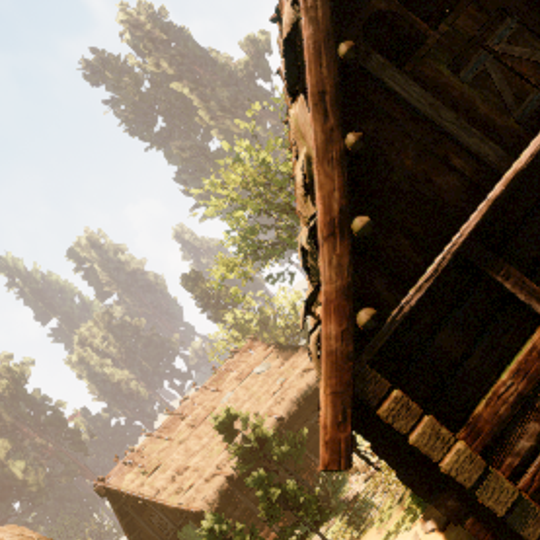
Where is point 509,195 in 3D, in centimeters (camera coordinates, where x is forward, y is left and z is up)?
(626, -251, 77)

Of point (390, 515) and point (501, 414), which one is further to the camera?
point (390, 515)

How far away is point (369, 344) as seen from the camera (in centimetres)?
595

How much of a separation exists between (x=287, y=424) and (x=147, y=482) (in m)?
7.07

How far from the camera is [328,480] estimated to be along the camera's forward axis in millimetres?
29102

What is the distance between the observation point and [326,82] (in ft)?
21.0

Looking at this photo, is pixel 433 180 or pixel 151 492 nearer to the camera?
pixel 433 180

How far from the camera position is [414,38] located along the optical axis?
7.21 meters

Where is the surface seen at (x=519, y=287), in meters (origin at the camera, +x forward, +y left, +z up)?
(5.98, -2.49, -0.17)

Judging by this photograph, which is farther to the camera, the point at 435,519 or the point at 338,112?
the point at 435,519

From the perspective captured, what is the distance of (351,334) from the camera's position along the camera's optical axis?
19.4 ft

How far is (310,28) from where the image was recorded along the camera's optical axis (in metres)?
6.54

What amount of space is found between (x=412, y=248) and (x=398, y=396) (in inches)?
65.7

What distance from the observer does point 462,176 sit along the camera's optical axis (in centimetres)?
669

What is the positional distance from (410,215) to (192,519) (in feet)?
76.8

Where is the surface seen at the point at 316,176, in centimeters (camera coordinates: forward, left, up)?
(624, -50, 95)

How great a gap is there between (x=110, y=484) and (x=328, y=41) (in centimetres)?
2751

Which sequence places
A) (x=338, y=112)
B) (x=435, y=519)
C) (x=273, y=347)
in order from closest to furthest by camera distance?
1. (x=338, y=112)
2. (x=435, y=519)
3. (x=273, y=347)

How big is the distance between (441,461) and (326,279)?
78.6 inches

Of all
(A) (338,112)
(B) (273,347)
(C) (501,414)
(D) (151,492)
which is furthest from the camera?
(B) (273,347)

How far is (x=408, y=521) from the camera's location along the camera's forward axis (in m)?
14.9

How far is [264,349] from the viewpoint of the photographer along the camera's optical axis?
122 ft

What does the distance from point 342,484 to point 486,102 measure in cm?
2366
